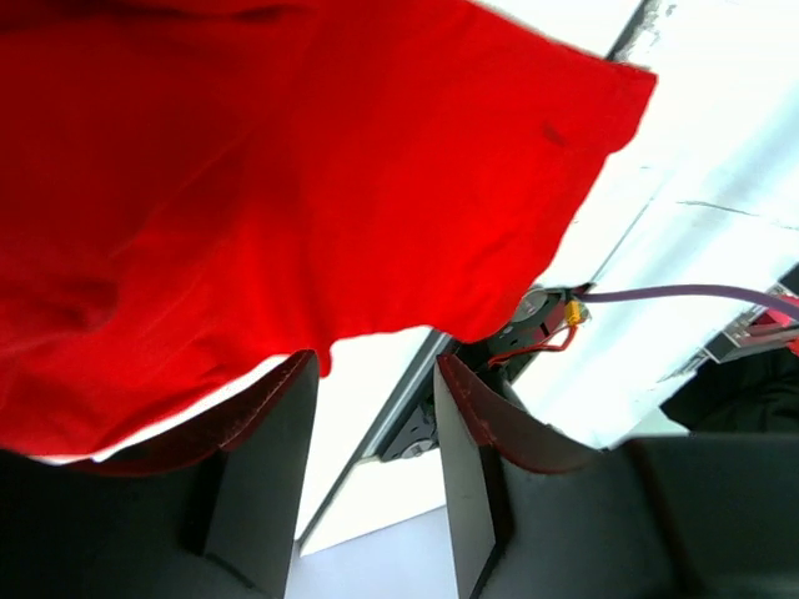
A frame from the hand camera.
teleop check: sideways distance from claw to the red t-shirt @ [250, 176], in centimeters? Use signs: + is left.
+4.6
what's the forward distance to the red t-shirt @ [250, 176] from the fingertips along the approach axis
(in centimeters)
6.3
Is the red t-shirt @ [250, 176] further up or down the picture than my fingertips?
up
